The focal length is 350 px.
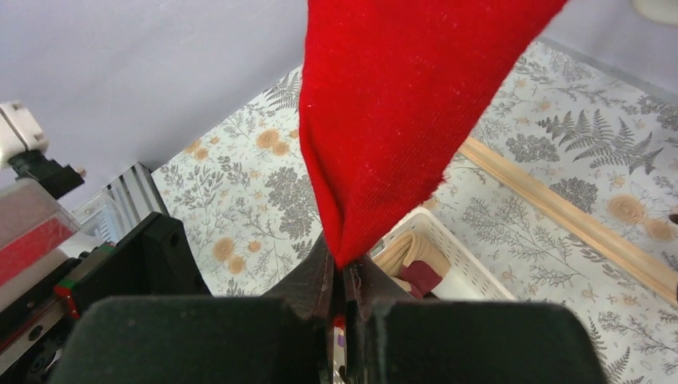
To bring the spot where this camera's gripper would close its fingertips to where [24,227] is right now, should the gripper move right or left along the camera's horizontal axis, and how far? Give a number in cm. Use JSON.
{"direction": "left", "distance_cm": 9.6}

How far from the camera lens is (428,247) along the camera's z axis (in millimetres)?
425

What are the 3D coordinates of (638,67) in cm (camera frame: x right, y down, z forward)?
(44.7, -19.4, 51.5)

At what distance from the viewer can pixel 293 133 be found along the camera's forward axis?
642 mm

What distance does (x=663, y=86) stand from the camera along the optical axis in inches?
19.77

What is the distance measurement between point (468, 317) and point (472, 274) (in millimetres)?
406

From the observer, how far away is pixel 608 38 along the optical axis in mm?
525

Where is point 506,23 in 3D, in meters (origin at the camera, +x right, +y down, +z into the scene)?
(0.033, -0.034, 0.068)

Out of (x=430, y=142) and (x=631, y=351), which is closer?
(x=430, y=142)

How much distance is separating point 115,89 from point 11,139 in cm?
58.4

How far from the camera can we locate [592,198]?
17.93 inches

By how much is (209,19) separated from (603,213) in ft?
2.27

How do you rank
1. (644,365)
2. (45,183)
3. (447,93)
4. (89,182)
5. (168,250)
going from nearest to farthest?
(447,93) → (45,183) → (168,250) → (644,365) → (89,182)

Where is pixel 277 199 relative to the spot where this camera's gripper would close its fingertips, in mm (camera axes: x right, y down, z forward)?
(-107, -12, 433)

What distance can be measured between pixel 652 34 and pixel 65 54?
86.2 cm

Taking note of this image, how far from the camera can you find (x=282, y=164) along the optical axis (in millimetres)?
614

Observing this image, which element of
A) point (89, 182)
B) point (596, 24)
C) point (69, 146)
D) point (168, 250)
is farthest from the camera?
point (89, 182)

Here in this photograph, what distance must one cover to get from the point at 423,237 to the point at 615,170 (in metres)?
0.29

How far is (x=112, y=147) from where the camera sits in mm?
665

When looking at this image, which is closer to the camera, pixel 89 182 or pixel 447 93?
pixel 447 93

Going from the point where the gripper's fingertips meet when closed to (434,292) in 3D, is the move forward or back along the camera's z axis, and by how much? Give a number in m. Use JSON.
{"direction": "forward", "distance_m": 0.295}

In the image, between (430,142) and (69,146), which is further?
(69,146)

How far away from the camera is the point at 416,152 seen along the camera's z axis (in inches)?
3.36

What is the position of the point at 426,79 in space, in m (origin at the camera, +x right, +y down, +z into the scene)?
(0.019, -0.026, 0.078)

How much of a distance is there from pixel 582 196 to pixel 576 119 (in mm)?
131

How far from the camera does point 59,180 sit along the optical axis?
125mm

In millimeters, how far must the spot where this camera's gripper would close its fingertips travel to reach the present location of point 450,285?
342
